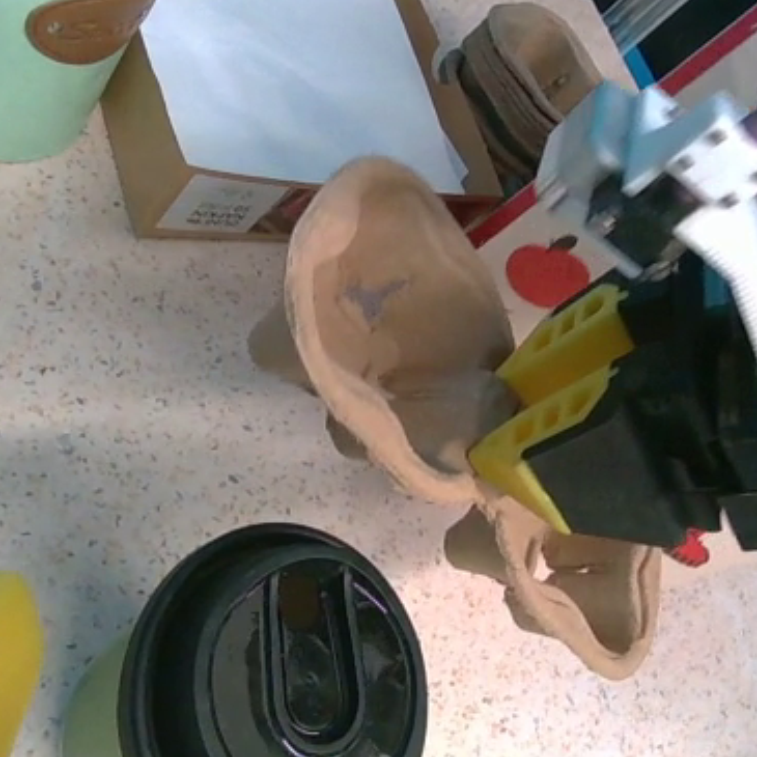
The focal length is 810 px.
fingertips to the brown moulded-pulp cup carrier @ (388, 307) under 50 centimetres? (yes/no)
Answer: yes
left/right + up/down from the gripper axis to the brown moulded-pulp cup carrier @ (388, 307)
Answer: left 1.1 centimetres / down 6.1 centimetres
